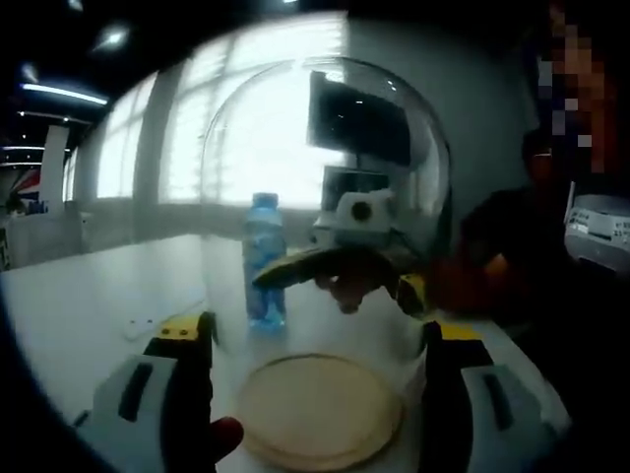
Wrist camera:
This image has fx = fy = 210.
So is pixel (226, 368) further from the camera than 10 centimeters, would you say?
Yes.
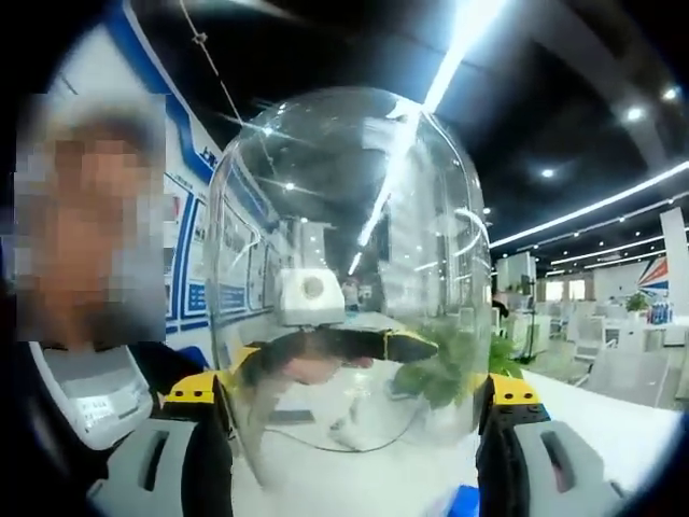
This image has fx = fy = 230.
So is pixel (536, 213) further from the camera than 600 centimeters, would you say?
No.
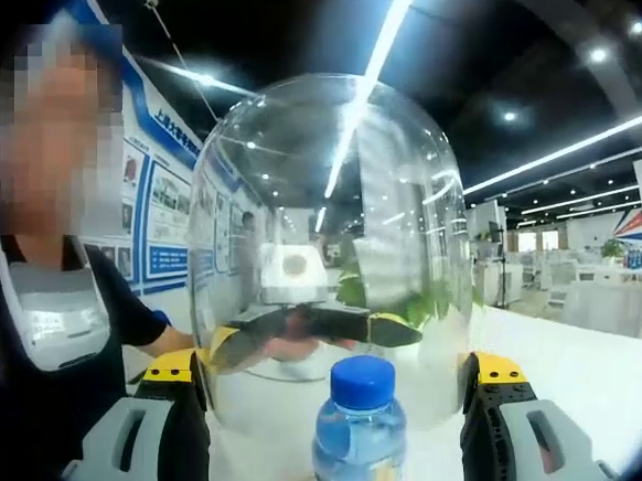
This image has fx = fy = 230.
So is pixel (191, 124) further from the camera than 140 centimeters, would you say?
Yes.
